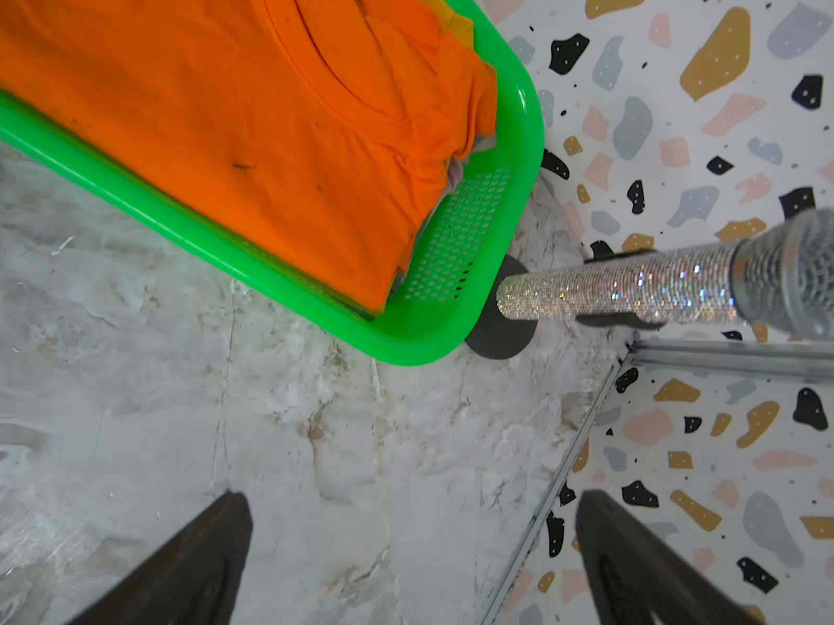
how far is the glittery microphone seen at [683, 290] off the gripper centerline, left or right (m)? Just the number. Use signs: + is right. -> 0.136
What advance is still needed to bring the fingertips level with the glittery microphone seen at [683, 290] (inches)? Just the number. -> 4.1
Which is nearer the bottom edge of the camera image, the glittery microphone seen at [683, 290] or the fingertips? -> the fingertips
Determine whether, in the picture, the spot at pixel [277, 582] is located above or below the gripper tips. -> below
